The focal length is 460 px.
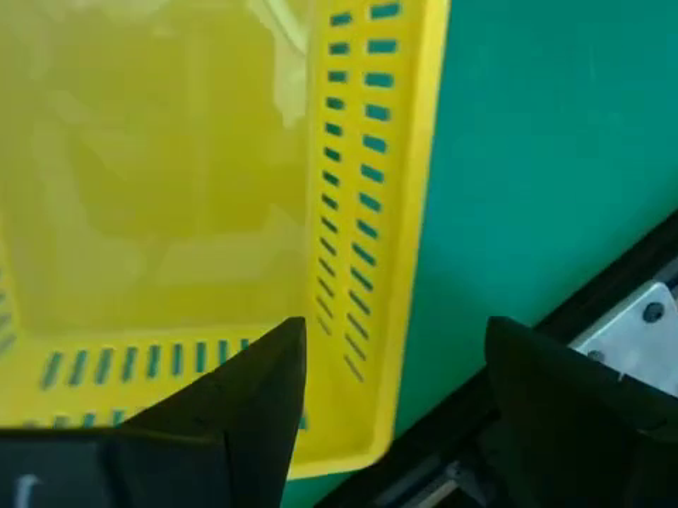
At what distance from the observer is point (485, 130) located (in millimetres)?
182

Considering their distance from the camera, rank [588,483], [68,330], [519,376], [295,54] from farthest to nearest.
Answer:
[68,330], [295,54], [519,376], [588,483]

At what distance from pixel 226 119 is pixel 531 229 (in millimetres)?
138

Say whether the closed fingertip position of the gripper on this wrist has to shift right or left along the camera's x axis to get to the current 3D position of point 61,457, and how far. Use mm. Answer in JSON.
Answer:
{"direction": "left", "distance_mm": 35}

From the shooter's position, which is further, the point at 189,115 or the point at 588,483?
the point at 189,115

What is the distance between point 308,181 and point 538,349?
0.391ft

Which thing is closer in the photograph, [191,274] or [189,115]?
[189,115]

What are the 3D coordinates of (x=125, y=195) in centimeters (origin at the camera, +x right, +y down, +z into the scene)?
(-7.8, -2.1, 16.9)

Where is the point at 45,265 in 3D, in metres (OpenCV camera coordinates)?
(-0.109, 0.004, 0.172)

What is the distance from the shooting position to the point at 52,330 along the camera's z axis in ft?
0.596

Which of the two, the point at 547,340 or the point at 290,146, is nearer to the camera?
the point at 547,340

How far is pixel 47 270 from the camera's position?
17.3cm

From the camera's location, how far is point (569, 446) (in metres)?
0.071

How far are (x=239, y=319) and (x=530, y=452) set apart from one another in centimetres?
13.8

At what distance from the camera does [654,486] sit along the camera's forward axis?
54mm

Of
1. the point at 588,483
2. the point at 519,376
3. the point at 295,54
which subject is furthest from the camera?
the point at 295,54

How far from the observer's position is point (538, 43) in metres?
0.173

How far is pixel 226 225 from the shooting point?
0.181 metres

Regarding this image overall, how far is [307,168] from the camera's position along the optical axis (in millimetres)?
180

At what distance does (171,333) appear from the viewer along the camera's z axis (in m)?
0.193

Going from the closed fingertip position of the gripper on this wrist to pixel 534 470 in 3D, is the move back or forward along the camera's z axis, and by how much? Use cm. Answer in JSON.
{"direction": "back", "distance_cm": 2.6}

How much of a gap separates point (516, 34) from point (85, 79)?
0.153m

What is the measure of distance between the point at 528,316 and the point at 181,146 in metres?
0.175

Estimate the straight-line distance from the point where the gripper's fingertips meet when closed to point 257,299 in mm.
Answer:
99

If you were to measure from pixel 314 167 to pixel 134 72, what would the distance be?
0.225 ft

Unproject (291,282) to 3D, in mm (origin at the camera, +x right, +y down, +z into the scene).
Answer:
(-20, 12, 196)

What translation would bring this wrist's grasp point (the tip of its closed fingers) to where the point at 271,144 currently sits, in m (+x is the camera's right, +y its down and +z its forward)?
(-0.039, -0.060, 0.064)
